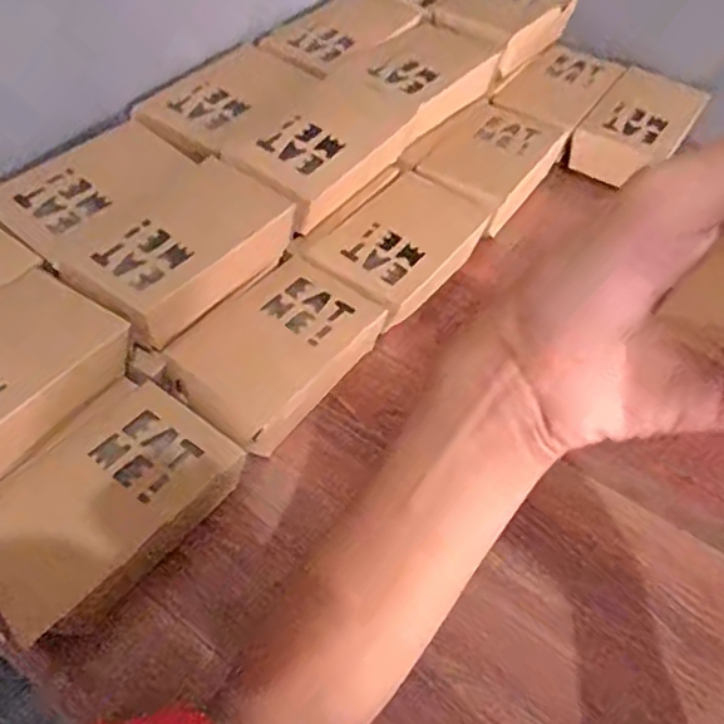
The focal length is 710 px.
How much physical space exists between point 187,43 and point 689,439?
58.0 centimetres

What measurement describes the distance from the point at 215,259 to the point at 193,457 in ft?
0.437

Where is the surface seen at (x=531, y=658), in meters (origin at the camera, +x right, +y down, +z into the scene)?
(0.104, 0.183, 0.425)

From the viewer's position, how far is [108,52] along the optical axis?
2.134 ft

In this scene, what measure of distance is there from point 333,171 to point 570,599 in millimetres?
356

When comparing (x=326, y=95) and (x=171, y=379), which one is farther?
(x=326, y=95)

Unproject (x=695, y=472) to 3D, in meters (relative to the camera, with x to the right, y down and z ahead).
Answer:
(0.243, 0.082, 0.515)

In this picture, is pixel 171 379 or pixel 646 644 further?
pixel 171 379

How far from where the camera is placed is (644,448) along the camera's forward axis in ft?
1.718

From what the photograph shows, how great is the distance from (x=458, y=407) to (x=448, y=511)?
44 millimetres

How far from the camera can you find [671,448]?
1.731 feet

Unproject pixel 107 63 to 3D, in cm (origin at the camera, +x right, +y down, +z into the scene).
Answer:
(-23.2, -26.9, 65.7)

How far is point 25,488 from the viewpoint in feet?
1.370

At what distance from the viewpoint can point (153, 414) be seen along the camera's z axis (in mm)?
461

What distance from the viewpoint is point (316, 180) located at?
54.9 centimetres

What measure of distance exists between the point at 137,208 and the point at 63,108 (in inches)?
8.72

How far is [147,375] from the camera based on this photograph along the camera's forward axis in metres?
0.488

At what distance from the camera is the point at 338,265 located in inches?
22.14

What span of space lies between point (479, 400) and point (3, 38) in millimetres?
530

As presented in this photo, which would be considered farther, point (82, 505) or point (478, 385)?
point (82, 505)

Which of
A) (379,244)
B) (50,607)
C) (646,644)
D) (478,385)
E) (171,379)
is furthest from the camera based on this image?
(379,244)

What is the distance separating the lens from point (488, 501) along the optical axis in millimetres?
257

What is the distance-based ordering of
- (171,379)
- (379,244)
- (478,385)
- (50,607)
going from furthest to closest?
(379,244) > (171,379) > (50,607) > (478,385)
